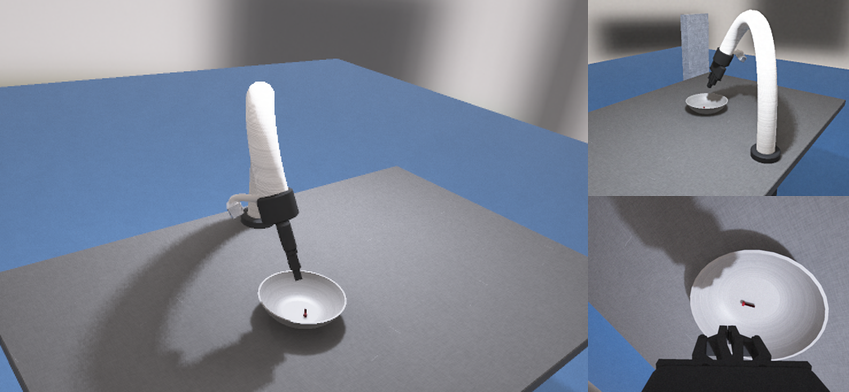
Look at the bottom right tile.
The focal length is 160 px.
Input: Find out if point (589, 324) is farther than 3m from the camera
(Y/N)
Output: N
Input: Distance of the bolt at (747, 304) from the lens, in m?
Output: I'd estimate 0.242m.
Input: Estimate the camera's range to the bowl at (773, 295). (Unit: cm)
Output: 22.8cm.
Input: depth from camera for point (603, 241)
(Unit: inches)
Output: Depth: 10.9in.
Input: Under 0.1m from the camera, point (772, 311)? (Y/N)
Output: N
